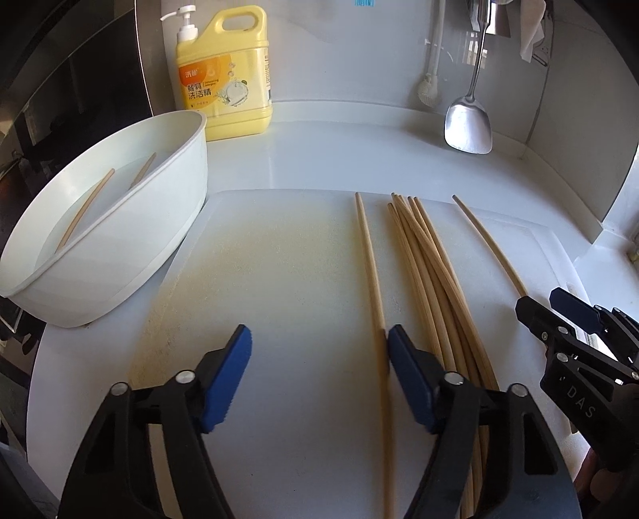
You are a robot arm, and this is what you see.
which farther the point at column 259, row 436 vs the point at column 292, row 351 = the point at column 292, row 351
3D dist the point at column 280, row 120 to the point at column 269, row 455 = 45 cm
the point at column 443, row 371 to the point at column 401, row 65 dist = 44 cm
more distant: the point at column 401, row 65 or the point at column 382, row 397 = the point at column 401, row 65
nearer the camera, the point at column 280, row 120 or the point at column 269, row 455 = the point at column 269, row 455
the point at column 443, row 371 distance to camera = 7 cm
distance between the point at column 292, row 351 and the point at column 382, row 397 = 5 cm
